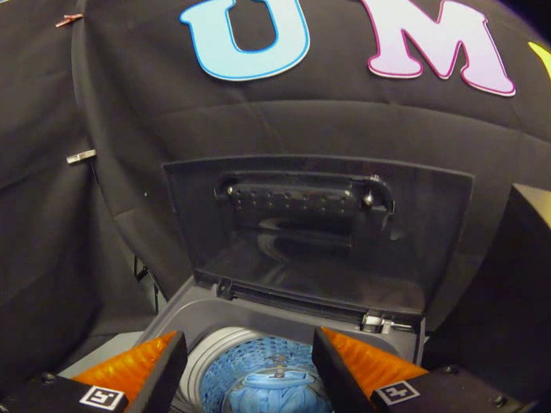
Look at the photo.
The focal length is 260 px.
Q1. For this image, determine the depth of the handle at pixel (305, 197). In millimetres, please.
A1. That's 242 millimetres.

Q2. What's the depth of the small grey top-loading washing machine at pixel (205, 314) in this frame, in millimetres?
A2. Roughly 345 millimetres.

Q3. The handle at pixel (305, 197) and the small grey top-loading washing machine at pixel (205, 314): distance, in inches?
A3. That's roughly 10.1 inches.

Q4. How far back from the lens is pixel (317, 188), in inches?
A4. I'd say 9.4 inches.

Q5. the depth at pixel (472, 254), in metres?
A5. Pixel (472, 254) sits about 0.506 metres away.

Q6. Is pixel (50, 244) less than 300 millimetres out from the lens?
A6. no

